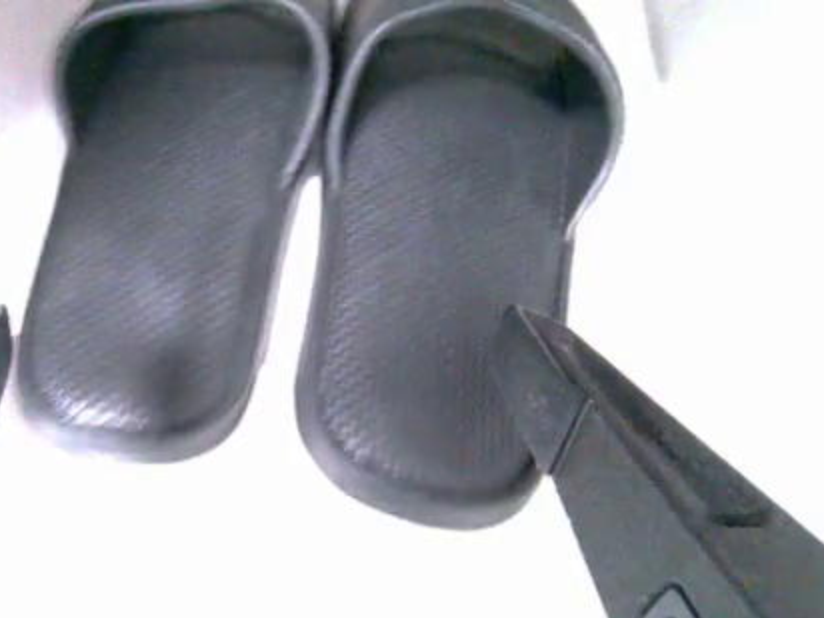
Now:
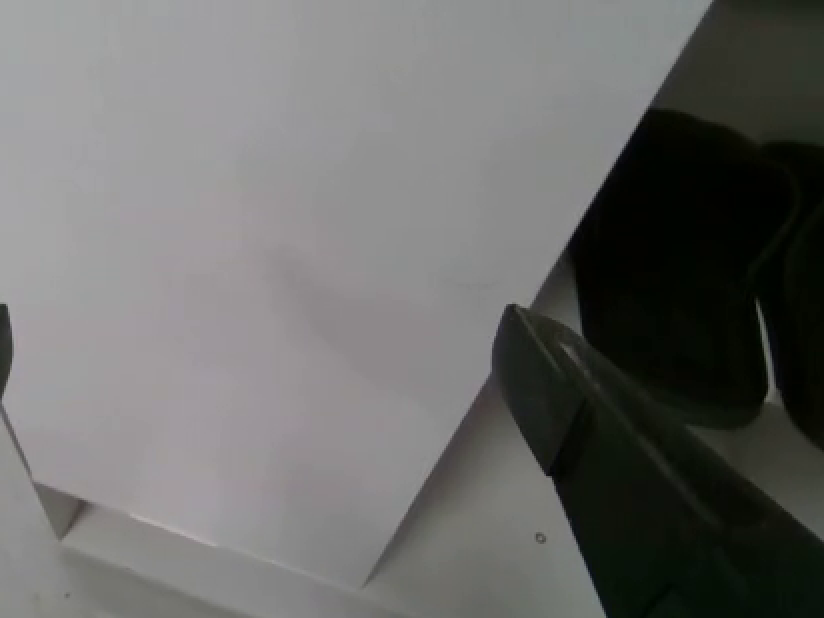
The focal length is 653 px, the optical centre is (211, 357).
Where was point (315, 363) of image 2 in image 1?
out of view
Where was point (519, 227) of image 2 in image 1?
out of view
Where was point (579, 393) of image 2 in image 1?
on the gripper
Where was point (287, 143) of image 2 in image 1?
out of view
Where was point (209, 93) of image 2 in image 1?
out of view
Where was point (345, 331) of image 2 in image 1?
out of view
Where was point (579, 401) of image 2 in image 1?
on the gripper
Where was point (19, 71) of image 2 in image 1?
out of view
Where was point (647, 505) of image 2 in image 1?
on the gripper
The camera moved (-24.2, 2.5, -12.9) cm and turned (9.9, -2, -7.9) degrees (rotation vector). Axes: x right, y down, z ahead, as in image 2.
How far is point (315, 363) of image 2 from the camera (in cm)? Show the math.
Same point in image 1: out of view, so can't triangulate
Depth by eye ≈ 30.4 cm
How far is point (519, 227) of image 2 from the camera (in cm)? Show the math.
Same point in image 1: out of view, so can't triangulate
Depth by eye ≈ 21.7 cm
